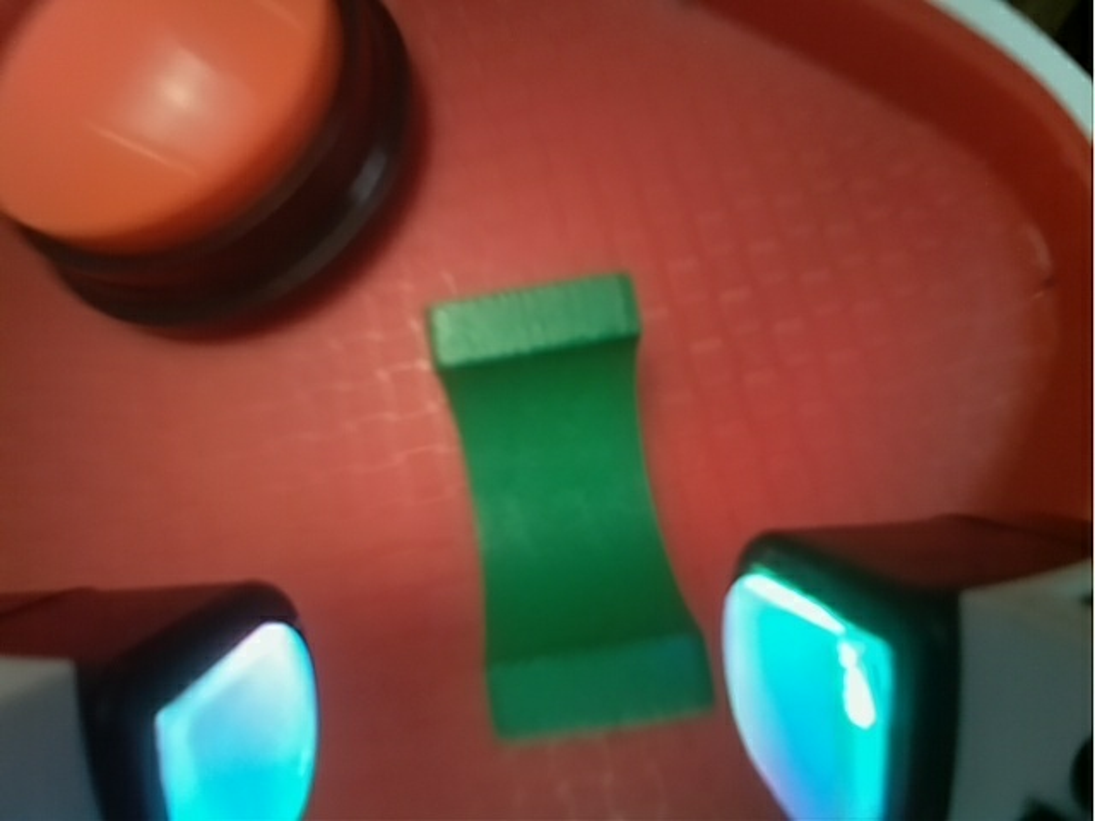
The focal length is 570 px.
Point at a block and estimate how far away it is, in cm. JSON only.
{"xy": [563, 515], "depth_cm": 9.3}
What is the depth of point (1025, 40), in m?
0.122
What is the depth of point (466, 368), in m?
0.081
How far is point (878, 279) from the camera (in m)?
0.107
